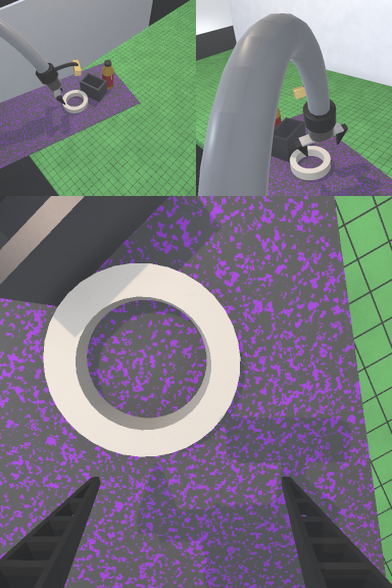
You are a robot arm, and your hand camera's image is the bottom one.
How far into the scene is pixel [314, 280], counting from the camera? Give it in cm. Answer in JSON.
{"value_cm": 19.6}
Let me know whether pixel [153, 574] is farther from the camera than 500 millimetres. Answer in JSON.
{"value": false}
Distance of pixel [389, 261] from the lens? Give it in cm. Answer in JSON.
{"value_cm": 20.0}
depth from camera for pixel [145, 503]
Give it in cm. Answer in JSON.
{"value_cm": 22.1}
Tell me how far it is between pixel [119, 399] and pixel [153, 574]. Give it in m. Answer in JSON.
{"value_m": 0.137}
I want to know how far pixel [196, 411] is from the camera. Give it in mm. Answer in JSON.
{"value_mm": 184}
